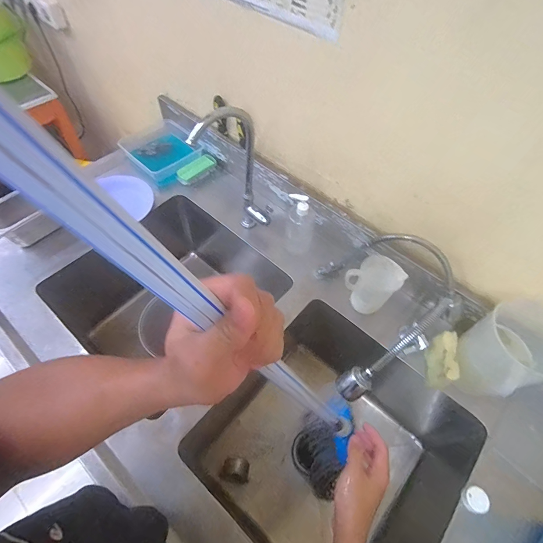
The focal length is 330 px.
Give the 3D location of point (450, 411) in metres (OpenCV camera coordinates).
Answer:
(0.455, 0.356, 0.832)

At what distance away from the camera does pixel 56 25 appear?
1170mm

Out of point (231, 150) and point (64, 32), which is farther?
point (64, 32)

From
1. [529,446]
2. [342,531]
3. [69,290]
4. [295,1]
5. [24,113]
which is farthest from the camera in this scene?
[24,113]

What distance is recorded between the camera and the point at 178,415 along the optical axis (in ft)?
2.161

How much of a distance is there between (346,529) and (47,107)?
5.881 ft

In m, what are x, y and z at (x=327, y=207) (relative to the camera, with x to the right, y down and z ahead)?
(0.139, -0.159, 0.818)

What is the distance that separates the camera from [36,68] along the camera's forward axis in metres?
1.361

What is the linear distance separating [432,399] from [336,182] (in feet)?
2.082

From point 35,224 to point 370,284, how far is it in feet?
2.807

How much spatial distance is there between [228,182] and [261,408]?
0.692 metres

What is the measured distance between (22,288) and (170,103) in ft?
2.283

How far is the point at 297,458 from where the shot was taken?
0.914m

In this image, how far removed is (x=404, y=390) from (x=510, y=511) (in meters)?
0.387

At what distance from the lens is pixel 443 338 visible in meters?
0.703

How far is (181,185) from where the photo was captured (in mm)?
1034

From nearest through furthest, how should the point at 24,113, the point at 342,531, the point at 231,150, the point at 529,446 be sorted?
1. the point at 342,531
2. the point at 529,446
3. the point at 231,150
4. the point at 24,113

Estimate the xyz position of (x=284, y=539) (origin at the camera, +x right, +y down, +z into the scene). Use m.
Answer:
(0.035, 0.710, 0.867)

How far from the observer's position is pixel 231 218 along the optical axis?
3.749 ft

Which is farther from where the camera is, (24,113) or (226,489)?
(24,113)

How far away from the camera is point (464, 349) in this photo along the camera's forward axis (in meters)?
0.669

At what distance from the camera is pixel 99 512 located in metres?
0.399

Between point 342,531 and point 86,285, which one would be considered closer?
point 342,531
